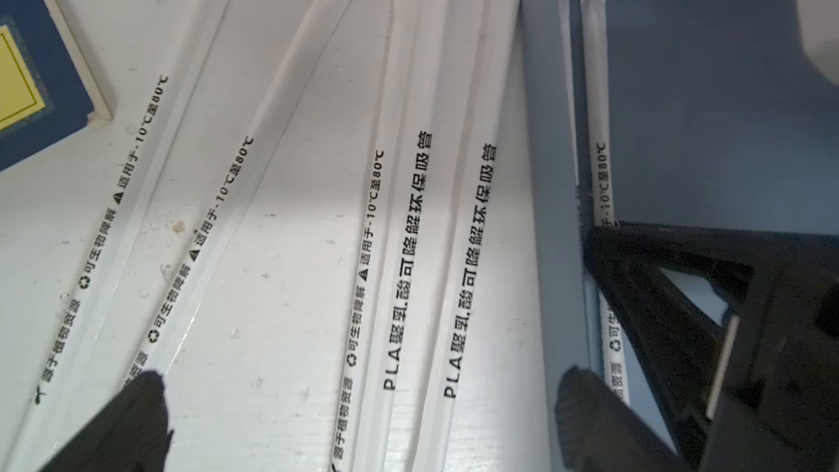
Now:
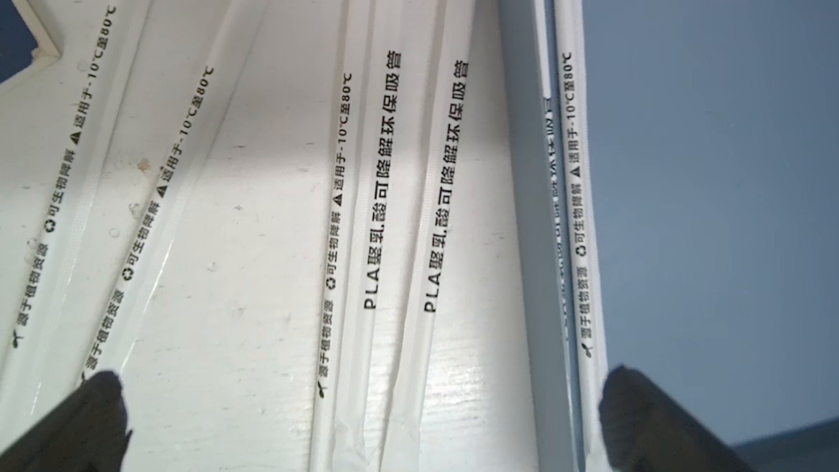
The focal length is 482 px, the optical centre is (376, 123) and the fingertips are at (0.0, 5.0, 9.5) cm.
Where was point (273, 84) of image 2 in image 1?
[307, 156]
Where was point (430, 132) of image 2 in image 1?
[457, 212]
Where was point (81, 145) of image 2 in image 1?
[122, 204]
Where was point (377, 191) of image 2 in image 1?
[402, 268]
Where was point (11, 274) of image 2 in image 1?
[41, 328]
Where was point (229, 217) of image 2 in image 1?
[255, 284]
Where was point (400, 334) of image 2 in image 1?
[418, 418]
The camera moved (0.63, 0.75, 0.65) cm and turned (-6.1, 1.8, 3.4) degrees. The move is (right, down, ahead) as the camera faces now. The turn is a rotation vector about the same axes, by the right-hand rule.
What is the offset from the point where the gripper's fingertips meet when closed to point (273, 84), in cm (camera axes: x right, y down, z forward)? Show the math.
Match in image 1: (307, 156)
Lens distortion: small, but non-square pixels can throw off triangulation
Depth by eye ≈ 17.7 cm
Right of the camera = (x - centre x) · depth / focal length = (273 - 376) · 17.7 / 482 = -3.8 cm
Down from the camera = (y - centre y) · depth / focal length = (84 - 123) · 17.7 / 482 = -1.4 cm
From the fingertips = (right, down, depth) - fingertips = (-3.8, -1.4, 17.7) - (0.0, 5.0, 9.5) = (-3.8, -6.4, 8.2) cm
Is that point where the fingertips would close? no
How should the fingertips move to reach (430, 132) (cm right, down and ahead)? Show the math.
Match in image 1: (457, 212)
Lens distortion: small, but non-square pixels can throw off triangulation
Depth by eye ≈ 18.5 cm
Right of the camera = (x - centre x) · depth / focal length = (430 - 376) · 18.5 / 482 = 2.1 cm
Down from the camera = (y - centre y) · depth / focal length = (132 - 123) · 18.5 / 482 = 0.3 cm
From the fingertips = (right, down, depth) - fingertips = (2.1, 0.3, 18.5) - (0.0, 5.0, 9.5) = (2.1, -4.7, 9.0) cm
Is that point where the fingertips would close? no
